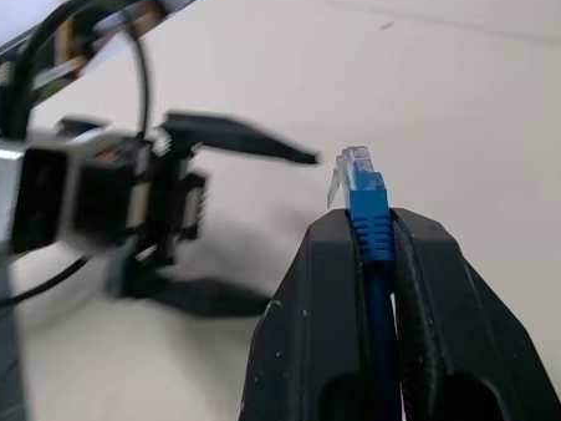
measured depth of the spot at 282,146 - 23 cm
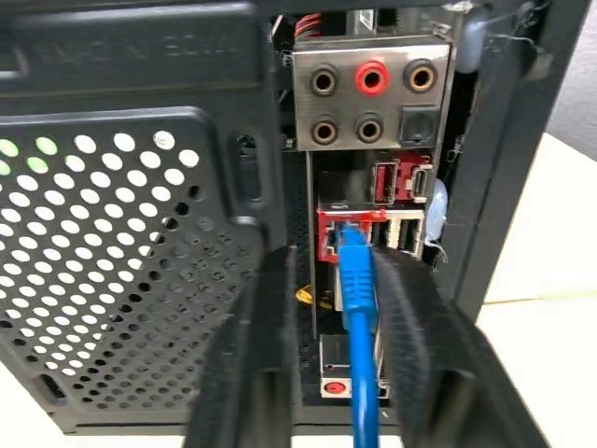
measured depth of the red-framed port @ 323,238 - 12 cm
